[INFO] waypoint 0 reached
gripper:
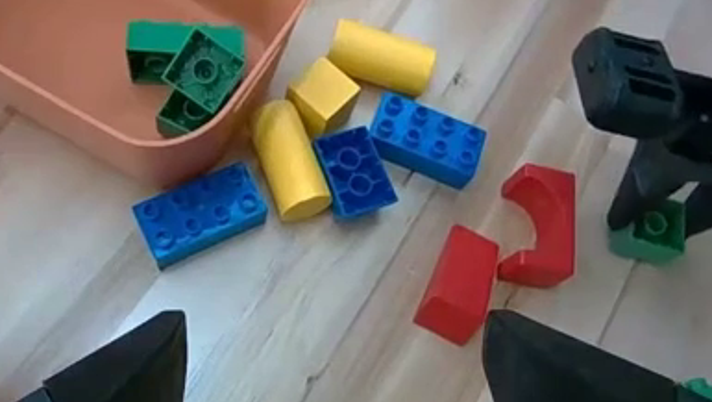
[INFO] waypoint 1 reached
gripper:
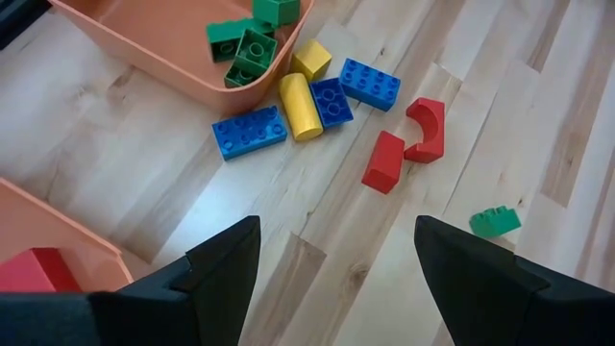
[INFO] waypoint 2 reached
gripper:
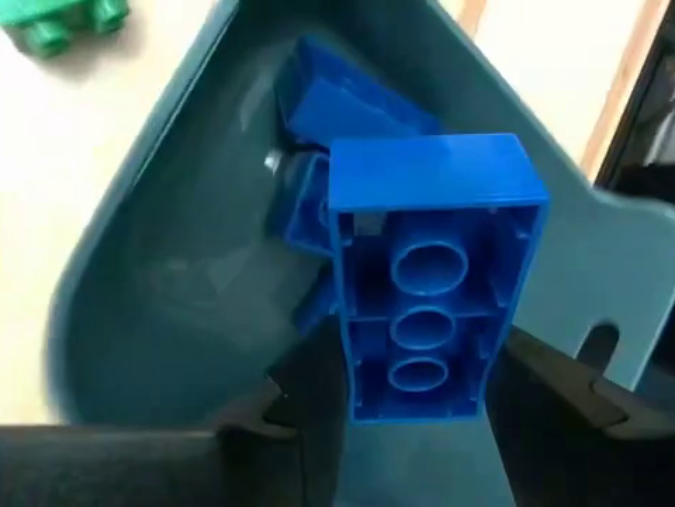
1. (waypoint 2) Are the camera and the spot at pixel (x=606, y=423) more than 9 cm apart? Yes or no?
No.
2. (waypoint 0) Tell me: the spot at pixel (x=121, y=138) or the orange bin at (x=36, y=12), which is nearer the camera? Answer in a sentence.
Pretty sure it's the spot at pixel (x=121, y=138).
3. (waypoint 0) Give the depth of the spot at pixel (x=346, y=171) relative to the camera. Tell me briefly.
32.7 cm from the camera.
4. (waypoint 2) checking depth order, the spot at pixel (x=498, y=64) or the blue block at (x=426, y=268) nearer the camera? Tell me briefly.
The blue block at (x=426, y=268), I think.
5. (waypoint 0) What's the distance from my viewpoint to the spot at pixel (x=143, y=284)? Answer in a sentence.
That's 30.1 cm.
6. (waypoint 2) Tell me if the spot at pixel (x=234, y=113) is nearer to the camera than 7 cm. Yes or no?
No.
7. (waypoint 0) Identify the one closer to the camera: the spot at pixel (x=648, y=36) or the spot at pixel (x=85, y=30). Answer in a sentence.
The spot at pixel (x=85, y=30) is in front.
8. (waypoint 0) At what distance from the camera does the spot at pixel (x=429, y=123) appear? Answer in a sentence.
It's 35.3 cm away.
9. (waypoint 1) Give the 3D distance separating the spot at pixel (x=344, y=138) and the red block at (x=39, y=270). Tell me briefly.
About 27.8 cm apart.
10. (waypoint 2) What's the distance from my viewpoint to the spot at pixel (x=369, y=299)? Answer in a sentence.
I'd estimate 8.1 cm.
